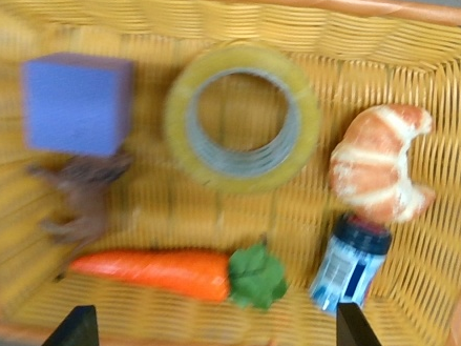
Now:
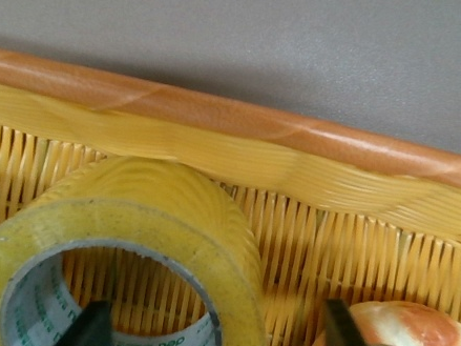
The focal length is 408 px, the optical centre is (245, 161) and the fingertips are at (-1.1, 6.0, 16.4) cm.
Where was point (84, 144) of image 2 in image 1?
[204, 37]
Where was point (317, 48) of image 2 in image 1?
out of view
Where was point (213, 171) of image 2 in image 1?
[279, 41]
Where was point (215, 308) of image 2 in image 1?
[294, 99]
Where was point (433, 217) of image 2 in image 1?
[401, 47]
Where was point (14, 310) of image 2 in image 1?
[190, 119]
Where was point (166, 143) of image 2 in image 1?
[257, 23]
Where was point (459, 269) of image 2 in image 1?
[422, 85]
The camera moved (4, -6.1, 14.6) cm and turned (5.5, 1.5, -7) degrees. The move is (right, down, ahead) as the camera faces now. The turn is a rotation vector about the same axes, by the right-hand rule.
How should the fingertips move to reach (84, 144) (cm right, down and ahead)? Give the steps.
In image 1: (204, 37)
Lens distortion: small
Without the rotation = (204, 37) rotated by (-5.5, -1.5, 7) degrees = (207, 74)
Shift in x = 207 - 84 = 123 px
Pixels from centre = 207 - 245 = -38 px
Depth = (focal length * move right - pixels from centre * move ahead) / shift = (408 * 4 - (-38) * 14.6) / 123 = (1632 - (-554.8)) / 123 = 2186.8 / 123 = 17.8 cm
Right of the camera = (x - centre x) * depth / focal length = (84 - 245) * 17.8 / 408 = -7.0 cm
Down from the camera = (y - centre y) * depth / focal length = (144 - 161) * 17.8 / 408 = -0.7 cm
From the fingertips = (right, down, depth) - fingertips = (-7.0, -0.7, 17.8) - (-1.1, 6.0, 16.4) = (-5.9, -6.7, 1.4) cm
If I closed now, would that point be between the fingertips? no
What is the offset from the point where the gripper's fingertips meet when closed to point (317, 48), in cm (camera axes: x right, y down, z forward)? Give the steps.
In image 1: out of view, so can't triangulate
Estimated depth: about 18.1 cm
Right of the camera = (x - centre x) * depth / focal length = (317 - 245) * 18.1 / 408 = 3.2 cm
Down from the camera = (y - centre y) * depth / focal length = (48 - 161) * 18.1 / 408 = -5.0 cm
From the fingertips = (right, down, depth) - fingertips = (3.2, -5.0, 18.1) - (-1.1, 6.0, 16.4) = (4.3, -11.0, 1.7) cm
If I closed now, would that point be between the fingertips? no
